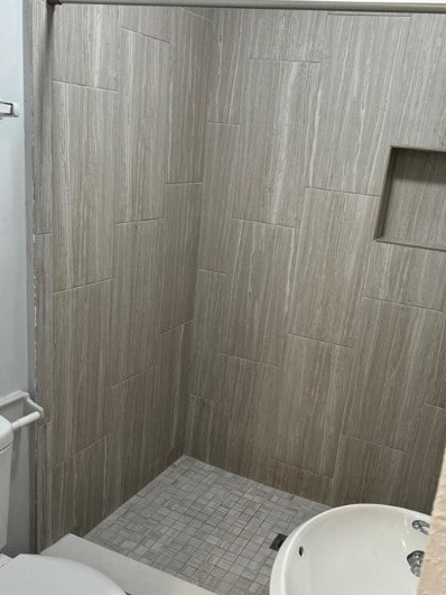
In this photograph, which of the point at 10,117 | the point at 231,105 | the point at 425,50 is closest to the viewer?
the point at 10,117

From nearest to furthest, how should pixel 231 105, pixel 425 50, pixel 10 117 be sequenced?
pixel 10 117 → pixel 425 50 → pixel 231 105

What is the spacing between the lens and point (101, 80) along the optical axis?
1.95 meters

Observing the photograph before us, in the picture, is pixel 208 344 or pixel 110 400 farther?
pixel 208 344

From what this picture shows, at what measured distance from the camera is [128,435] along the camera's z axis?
2.45 metres

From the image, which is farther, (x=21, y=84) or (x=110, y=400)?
(x=110, y=400)

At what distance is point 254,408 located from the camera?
2.69 m

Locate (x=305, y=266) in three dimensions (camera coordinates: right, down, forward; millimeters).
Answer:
(325, -122, 2449)

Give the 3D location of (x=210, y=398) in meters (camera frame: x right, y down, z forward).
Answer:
(-0.06, 0.46, 2.79)

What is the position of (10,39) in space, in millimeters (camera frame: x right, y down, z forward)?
(-543, -659, 1653)

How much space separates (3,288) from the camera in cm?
176

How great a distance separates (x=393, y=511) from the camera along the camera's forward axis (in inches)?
57.3

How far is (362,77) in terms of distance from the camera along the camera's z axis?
2.20 metres

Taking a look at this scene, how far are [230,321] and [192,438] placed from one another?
24.5 inches

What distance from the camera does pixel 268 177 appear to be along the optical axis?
245 cm

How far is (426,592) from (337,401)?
6.81ft

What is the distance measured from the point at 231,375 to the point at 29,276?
3.74 feet

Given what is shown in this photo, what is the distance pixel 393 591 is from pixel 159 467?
1558 mm

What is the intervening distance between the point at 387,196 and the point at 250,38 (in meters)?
0.78

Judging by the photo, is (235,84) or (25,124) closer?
(25,124)

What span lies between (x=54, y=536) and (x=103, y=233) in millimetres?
1054

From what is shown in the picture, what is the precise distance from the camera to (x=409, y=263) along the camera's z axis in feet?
7.40

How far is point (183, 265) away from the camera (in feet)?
8.48
